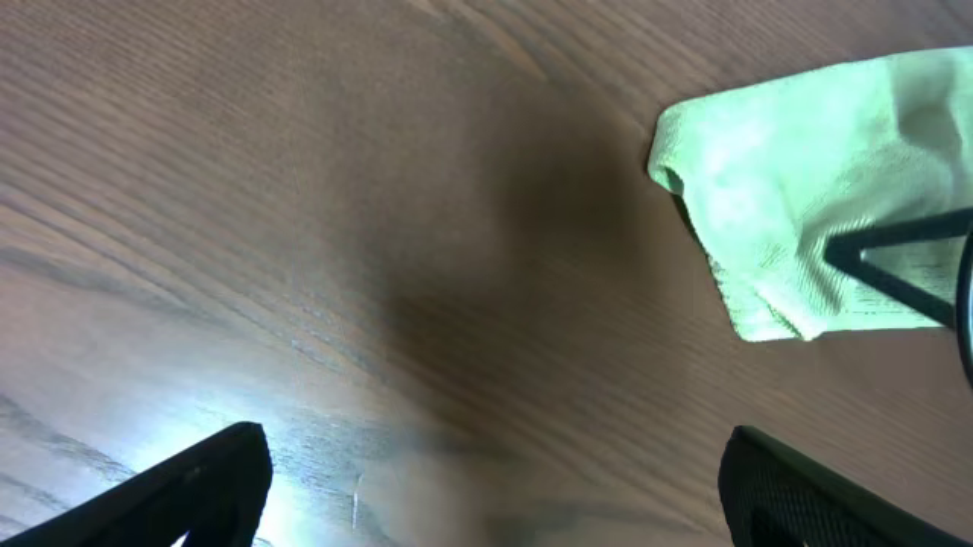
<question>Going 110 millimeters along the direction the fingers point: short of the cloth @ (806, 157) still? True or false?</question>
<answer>True</answer>
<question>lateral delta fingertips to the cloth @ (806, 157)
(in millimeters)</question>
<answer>184 millimeters to the right</answer>
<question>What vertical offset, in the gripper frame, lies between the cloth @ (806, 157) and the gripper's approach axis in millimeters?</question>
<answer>7 millimeters up</answer>
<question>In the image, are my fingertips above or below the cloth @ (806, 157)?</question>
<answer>Below</answer>
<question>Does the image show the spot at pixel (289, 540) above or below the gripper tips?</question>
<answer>Below</answer>
